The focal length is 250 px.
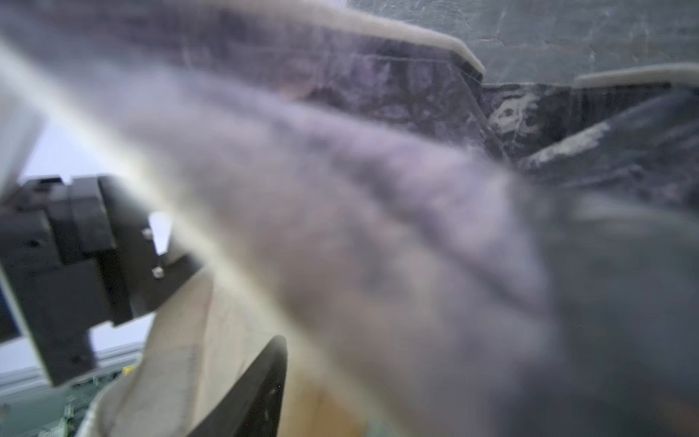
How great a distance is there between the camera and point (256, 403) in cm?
6.7

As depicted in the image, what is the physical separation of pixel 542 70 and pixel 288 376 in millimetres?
291

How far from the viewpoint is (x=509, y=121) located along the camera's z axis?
0.223 meters

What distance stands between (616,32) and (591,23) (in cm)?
1.9

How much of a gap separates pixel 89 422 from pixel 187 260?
7.5cm

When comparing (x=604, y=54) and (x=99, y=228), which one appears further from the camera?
(x=604, y=54)

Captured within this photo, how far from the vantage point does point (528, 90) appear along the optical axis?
8.72 inches

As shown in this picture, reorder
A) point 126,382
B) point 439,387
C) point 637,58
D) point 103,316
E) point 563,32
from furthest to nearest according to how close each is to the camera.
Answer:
1. point 563,32
2. point 637,58
3. point 126,382
4. point 103,316
5. point 439,387

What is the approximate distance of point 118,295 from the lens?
0.113 metres

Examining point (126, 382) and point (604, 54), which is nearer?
point (126, 382)

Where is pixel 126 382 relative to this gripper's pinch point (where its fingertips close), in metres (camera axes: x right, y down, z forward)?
(-0.113, 0.031, 0.029)

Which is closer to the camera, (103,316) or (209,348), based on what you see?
(103,316)

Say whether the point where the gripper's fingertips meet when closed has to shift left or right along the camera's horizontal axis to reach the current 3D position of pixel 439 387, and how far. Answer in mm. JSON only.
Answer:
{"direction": "right", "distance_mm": 28}

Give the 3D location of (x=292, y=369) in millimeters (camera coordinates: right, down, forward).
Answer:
(-24, 59, 97)

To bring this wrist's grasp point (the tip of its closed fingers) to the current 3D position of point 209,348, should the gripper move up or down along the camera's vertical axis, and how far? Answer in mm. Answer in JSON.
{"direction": "down", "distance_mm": 24}

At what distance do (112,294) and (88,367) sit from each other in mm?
27

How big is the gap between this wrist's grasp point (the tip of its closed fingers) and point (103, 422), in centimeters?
12.2

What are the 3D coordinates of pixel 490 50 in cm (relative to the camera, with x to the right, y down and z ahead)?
(13.9, -15.2, 24.8)

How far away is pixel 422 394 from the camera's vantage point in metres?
0.131

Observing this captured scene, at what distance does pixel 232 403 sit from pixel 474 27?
1.117 ft

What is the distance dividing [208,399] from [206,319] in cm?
3.9

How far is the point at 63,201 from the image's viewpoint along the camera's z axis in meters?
0.090

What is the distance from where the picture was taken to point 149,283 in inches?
5.00

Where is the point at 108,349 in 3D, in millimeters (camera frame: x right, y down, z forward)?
(-533, 283, 533)

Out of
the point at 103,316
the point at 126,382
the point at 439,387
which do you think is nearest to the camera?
the point at 439,387

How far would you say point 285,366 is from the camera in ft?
0.305

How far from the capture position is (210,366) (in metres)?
0.137
